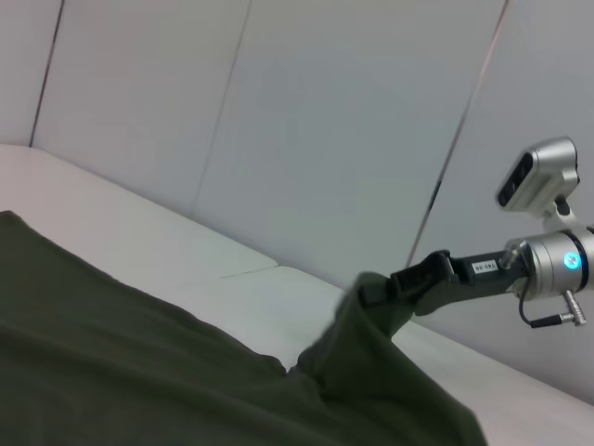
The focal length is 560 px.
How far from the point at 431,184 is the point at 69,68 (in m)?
0.725

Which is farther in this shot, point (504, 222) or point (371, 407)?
point (504, 222)

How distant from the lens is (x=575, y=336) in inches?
29.83

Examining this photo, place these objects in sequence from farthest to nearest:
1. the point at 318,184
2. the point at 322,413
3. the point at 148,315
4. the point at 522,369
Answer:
the point at 318,184
the point at 522,369
the point at 148,315
the point at 322,413

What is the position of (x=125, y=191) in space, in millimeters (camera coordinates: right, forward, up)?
(-301, 1036, 64)

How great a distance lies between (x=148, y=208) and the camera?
38.26 inches

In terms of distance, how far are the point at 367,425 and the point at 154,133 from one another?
727 mm

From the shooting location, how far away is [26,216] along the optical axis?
72.5 cm

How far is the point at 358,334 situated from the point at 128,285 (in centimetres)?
26.5

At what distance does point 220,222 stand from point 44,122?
0.438 meters

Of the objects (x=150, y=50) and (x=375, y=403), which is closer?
(x=375, y=403)

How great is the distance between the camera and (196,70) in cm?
98.7

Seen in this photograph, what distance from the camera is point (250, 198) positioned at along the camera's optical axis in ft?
3.141

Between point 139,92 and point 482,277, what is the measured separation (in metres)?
0.763

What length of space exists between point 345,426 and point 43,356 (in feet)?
0.773

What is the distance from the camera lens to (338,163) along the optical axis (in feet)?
2.904

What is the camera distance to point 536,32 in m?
0.760

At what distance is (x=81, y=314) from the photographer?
507mm

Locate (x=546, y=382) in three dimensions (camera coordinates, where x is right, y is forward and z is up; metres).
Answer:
(0.343, 0.768, -0.209)

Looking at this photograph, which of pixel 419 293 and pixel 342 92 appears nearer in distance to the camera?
pixel 419 293

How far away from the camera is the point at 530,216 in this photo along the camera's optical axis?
77.0 cm

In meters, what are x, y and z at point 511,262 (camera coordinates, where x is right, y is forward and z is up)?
(0.193, 0.497, -0.031)

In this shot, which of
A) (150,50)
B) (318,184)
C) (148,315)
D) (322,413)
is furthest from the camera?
(150,50)
